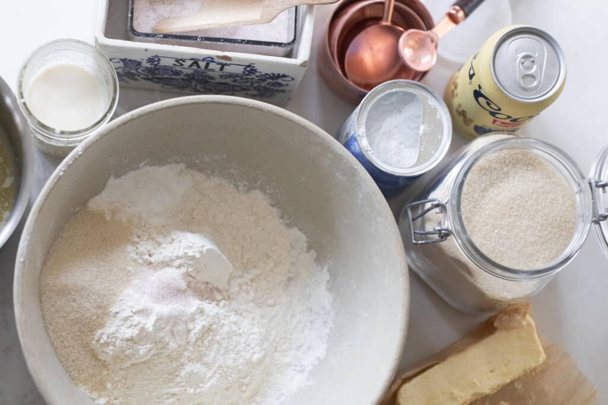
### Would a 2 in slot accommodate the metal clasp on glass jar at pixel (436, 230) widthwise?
yes

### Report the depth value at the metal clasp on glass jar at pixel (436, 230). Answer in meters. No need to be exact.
Estimated at 0.67 m.

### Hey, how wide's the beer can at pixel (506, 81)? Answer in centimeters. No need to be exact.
Roughly 6 cm.

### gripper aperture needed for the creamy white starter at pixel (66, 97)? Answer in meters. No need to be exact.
I'd say 0.06 m.

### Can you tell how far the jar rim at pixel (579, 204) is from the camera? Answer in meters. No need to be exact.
Somewhere near 0.67 m.

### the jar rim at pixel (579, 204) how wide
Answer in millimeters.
Looks like 101 mm.

